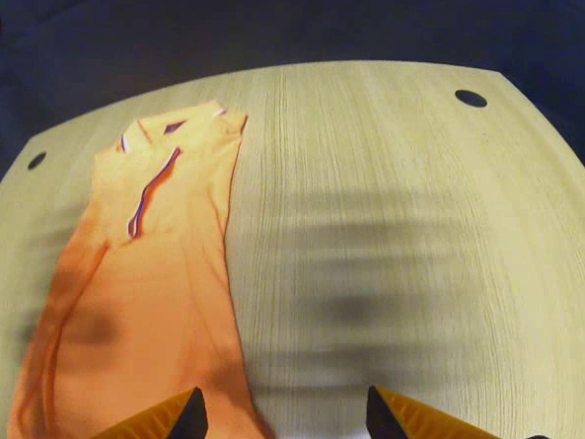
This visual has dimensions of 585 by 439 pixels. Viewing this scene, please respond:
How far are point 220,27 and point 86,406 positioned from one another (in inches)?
25.30

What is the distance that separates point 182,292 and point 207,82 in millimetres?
474

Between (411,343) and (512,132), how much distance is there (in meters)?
0.38

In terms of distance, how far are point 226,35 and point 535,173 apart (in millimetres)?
539

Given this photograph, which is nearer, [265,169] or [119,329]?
[119,329]

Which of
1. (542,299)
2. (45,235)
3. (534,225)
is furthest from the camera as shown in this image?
(45,235)

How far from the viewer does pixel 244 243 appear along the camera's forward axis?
1.000ft

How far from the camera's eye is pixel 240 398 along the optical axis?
0.21 meters

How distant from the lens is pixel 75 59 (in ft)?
1.49

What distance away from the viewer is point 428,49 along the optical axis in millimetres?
478

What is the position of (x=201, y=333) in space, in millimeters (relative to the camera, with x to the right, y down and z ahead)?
(-77, 109, 244)

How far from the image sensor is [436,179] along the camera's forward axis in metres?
0.32

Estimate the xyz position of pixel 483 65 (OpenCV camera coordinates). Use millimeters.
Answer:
(385, -372, 482)

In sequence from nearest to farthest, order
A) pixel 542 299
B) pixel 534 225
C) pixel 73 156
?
pixel 542 299 → pixel 534 225 → pixel 73 156

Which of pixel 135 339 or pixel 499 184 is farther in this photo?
pixel 499 184

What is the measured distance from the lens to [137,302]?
0.27 m

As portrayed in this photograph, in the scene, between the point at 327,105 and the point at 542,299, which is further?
the point at 327,105

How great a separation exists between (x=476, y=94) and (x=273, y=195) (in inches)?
16.19

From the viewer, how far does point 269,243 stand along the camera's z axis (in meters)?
0.30

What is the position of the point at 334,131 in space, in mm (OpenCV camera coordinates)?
(55, -129, 391)

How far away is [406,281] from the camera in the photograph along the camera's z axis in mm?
256

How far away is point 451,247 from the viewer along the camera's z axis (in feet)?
0.89

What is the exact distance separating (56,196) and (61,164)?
0.11 metres
